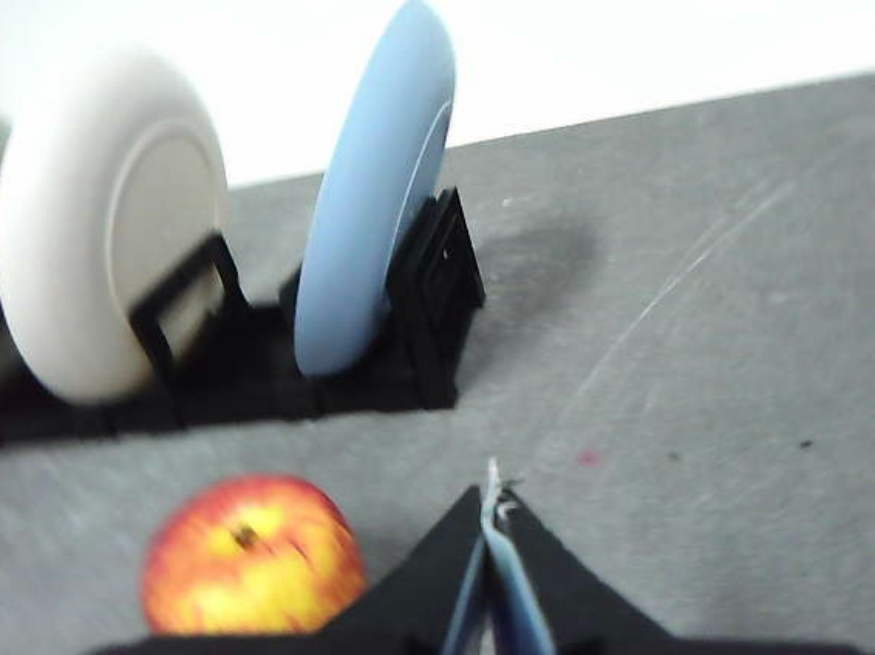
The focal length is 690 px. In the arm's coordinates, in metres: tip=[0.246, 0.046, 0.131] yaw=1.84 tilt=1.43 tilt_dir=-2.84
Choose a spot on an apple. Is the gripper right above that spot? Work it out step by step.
Apple: pixel (251, 553)
Spot straight below the gripper: below the picture
Error right in the picture ≈ -0.092 m
Error up in the picture ≈ 0.063 m
Picture right, in the arm's axes = (cos(yaw), sin(yaw)) = (cos(1.84), sin(1.84)) = (-0.266, 0.964)
Picture up, in the arm's axes = (-sin(yaw), cos(yaw)) = (-0.964, -0.266)
Move = error right · picture right + error up · picture up = -0.092 · (-0.266, 0.964) + 0.063 · (-0.964, -0.266) = (-0.036, -0.105) m
New position = tip + move = (0.246, 0.046) + (-0.036, -0.105) = (0.210, -0.059) m
Distance to move = √((-0.036)² + (-0.105)²) = 0.111 m
Lined up (within 0.02 m)? 0.111 ≥ 0.02, so no
